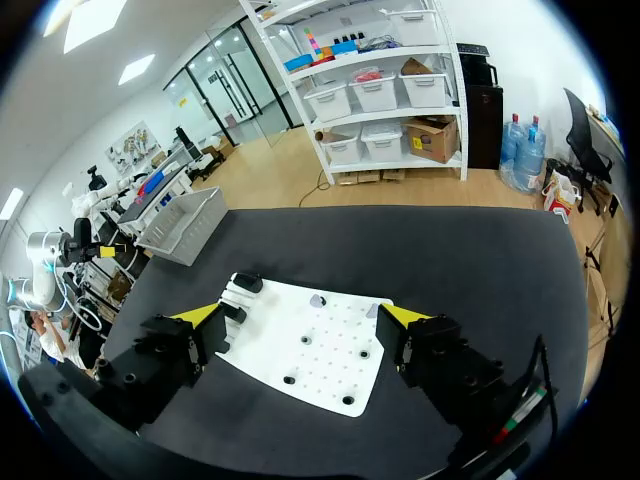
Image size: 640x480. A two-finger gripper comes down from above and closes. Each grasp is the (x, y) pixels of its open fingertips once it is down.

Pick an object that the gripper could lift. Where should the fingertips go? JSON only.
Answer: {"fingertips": [[287, 391], [293, 369]]}

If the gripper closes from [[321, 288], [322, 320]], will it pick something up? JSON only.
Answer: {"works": true}

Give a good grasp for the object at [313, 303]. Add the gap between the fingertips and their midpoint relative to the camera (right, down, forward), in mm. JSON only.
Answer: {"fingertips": [[308, 313], [330, 295]], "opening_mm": 39, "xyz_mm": [17, 98, 281]}

